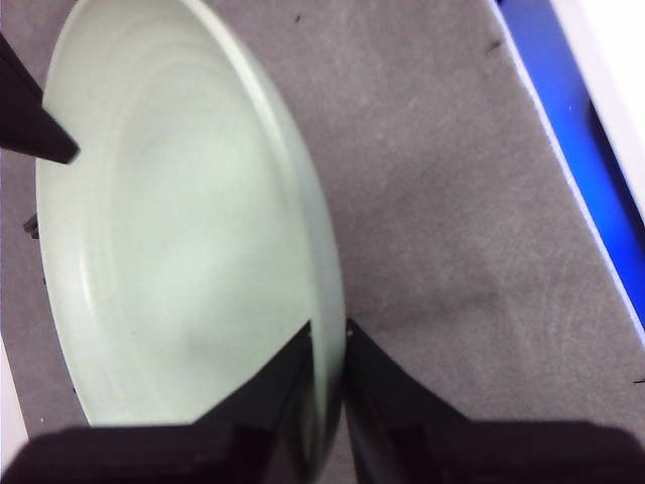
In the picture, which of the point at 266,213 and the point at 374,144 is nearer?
the point at 266,213

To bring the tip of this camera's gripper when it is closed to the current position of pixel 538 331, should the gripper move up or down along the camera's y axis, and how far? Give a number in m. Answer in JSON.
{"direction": "down", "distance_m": 0.030}

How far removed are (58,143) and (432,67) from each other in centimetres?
23.4

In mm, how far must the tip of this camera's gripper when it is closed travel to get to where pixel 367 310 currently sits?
228

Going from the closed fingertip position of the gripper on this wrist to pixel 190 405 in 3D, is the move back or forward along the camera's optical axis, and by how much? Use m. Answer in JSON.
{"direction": "forward", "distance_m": 0.059}

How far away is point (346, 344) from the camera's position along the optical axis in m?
0.114

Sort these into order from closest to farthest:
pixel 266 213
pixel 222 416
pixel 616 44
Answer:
1. pixel 222 416
2. pixel 266 213
3. pixel 616 44

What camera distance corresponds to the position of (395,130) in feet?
1.090

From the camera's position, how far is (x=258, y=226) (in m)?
0.155

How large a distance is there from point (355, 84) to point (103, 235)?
0.216 metres

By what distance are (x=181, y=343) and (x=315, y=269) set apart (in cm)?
11.3

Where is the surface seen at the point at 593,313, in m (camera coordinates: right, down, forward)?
(0.157, 0.042, 0.276)

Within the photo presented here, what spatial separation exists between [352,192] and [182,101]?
0.668 ft

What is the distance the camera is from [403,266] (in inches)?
13.31

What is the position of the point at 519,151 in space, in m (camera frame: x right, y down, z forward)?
(0.119, -0.057, 0.290)

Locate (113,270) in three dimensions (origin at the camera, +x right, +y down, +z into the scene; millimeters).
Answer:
(-102, 13, 216)

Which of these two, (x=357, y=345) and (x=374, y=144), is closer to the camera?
(x=357, y=345)

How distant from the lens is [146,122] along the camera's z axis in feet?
0.593

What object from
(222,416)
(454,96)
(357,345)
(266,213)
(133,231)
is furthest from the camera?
(454,96)

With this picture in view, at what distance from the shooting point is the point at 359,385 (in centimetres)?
10.1

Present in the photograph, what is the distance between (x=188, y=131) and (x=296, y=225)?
84mm

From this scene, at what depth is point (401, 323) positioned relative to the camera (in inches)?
13.50

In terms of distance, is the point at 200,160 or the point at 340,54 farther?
the point at 340,54

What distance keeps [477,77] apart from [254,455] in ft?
0.953

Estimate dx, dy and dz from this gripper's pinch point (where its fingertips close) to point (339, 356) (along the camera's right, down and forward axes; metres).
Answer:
(0.002, 0.000, -0.023)

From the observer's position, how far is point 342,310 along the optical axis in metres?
0.112

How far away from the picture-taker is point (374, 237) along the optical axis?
34.9 centimetres
